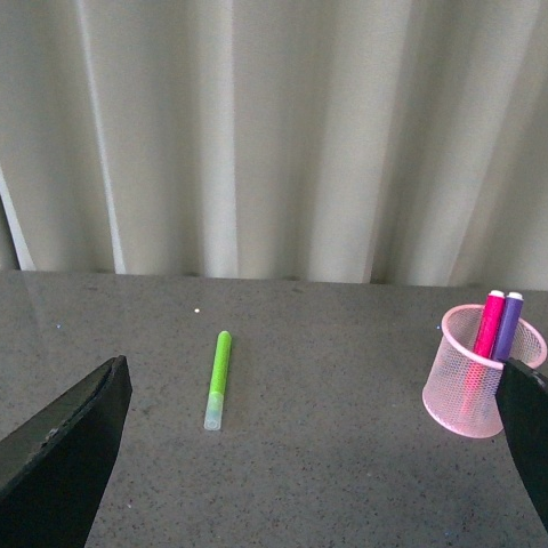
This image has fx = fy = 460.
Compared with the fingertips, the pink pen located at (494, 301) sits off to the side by 0.177 m right.
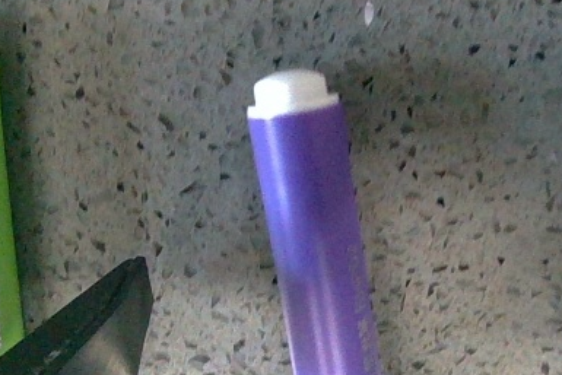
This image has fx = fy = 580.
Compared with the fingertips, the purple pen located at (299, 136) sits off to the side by 0.013 m left.
